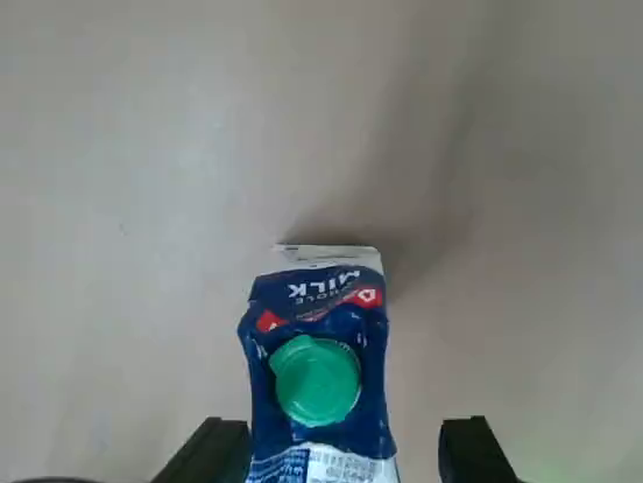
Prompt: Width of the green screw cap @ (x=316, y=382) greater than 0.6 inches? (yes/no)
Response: Yes.

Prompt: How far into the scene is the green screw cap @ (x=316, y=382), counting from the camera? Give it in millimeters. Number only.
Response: 168

